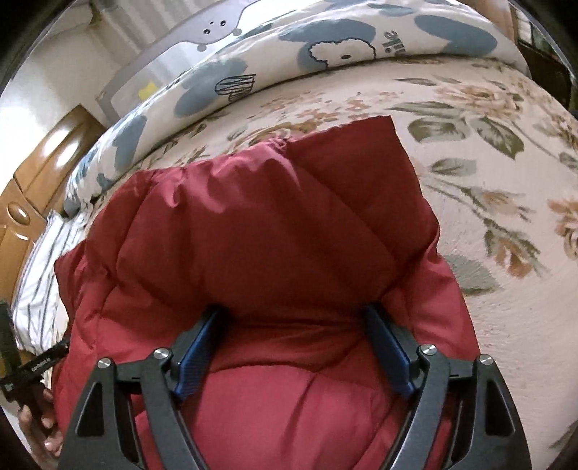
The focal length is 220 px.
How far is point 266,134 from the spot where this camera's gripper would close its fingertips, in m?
0.285

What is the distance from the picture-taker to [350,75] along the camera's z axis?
353 mm

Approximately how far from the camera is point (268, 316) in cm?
11.2

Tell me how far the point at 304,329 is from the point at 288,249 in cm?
4.2

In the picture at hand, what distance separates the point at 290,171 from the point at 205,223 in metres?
0.048

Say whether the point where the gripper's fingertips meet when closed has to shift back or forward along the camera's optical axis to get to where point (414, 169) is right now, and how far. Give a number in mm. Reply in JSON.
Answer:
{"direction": "forward", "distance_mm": 58}

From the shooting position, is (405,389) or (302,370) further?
(302,370)

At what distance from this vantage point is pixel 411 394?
5.8 centimetres

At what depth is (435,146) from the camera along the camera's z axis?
0.190 m

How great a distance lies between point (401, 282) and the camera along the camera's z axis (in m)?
0.109

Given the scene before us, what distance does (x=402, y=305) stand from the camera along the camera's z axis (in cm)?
10.3

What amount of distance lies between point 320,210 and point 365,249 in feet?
0.093

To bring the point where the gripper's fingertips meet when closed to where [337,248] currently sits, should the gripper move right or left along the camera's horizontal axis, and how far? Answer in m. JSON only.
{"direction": "right", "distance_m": 0.020}

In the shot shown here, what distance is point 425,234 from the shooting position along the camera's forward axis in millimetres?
101

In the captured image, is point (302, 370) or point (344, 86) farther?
point (344, 86)

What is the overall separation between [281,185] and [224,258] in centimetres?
4.5

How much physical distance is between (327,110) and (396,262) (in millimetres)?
283

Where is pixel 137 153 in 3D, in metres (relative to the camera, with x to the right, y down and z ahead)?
(-0.497, -0.302, 0.534)

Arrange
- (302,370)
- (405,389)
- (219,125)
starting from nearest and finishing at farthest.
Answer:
(405,389) < (302,370) < (219,125)

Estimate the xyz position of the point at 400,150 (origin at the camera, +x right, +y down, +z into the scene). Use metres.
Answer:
(0.052, -0.047, 0.092)

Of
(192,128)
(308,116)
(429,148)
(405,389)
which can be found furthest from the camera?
(192,128)

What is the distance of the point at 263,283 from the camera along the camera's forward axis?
0.108 meters

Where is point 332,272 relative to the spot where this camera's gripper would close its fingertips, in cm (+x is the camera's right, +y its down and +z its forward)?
(1.8, -2.5, -2.2)

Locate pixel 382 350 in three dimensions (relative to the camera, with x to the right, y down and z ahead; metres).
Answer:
(0.040, 0.046, 0.088)

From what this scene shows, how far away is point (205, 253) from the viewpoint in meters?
0.106

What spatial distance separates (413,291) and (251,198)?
0.093m

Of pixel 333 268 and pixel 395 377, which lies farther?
pixel 333 268
